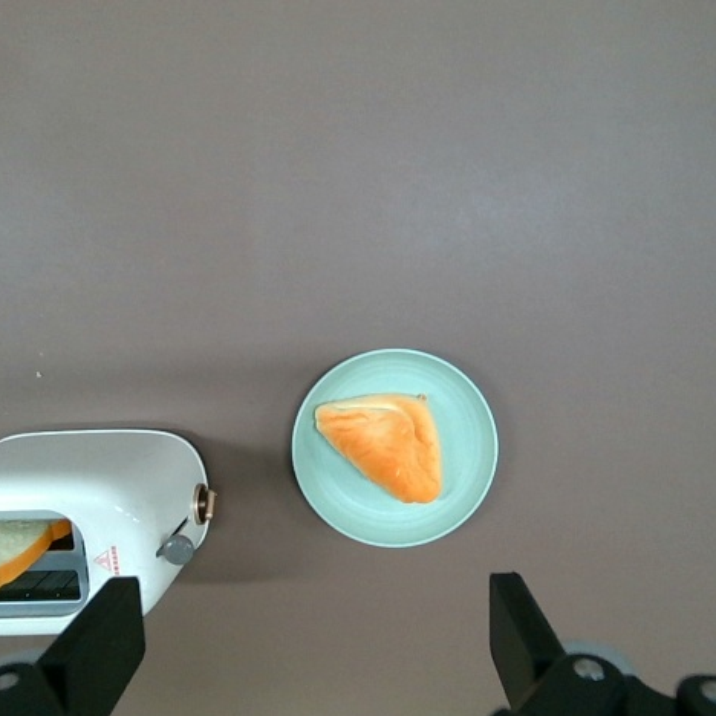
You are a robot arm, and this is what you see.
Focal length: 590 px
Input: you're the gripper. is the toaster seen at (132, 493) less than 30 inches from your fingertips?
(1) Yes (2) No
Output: 1
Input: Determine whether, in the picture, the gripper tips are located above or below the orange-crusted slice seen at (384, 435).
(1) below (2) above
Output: 1
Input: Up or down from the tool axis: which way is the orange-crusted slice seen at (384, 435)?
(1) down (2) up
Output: 1
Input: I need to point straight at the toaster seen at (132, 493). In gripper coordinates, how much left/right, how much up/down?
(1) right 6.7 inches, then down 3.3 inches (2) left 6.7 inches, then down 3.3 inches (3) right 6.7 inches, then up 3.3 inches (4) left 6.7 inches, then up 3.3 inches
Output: 2
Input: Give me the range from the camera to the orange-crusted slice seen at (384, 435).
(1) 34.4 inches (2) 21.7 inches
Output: 2
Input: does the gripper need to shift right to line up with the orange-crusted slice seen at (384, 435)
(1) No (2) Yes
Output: 2
